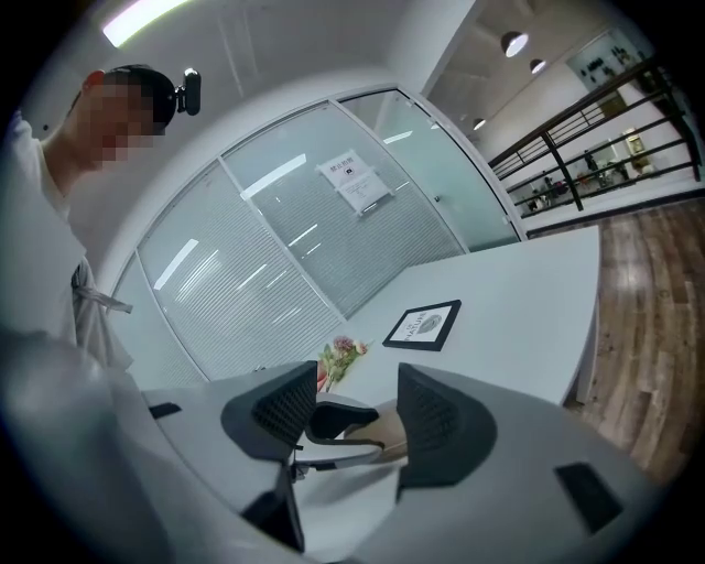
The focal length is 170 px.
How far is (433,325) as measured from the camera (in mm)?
380

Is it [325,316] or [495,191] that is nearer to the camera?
[325,316]

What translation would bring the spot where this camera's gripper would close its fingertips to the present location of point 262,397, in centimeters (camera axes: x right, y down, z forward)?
(-3.0, -0.7, -5.3)

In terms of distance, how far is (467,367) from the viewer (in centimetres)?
22.7

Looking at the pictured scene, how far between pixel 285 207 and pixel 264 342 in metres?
0.898

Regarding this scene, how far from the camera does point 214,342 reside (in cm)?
90.1

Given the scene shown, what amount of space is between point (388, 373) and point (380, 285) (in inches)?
30.83

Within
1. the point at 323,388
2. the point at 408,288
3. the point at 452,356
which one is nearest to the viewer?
the point at 452,356

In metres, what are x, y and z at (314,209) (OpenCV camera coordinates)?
(-0.273, -0.484, 1.048)

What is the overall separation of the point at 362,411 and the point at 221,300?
3.778 feet

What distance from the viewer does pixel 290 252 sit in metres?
1.010

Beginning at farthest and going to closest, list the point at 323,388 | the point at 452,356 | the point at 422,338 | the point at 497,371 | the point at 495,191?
the point at 495,191, the point at 323,388, the point at 422,338, the point at 452,356, the point at 497,371

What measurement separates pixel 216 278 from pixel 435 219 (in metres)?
1.656

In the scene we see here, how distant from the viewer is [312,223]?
1.044 m

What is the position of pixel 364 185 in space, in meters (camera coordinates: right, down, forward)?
(0.063, -0.694, 1.098)

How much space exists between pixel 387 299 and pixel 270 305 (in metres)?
0.717

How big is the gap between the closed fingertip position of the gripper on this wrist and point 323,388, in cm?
49.9

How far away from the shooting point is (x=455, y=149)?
131.0 cm

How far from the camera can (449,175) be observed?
127.2cm

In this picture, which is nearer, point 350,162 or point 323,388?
point 323,388

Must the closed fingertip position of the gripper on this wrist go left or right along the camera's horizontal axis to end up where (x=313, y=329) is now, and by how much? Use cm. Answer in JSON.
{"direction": "left", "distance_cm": 26.0}

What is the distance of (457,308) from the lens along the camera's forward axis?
36.6cm

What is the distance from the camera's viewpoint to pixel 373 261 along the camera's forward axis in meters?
1.107

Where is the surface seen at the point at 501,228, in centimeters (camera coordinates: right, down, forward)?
(153.7, -56.0, 136.9)

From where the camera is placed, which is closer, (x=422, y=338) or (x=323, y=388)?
(x=422, y=338)

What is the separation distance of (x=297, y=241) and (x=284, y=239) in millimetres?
89

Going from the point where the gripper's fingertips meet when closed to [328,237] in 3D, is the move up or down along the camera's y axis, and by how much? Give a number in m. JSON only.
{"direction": "up", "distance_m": 0.345}
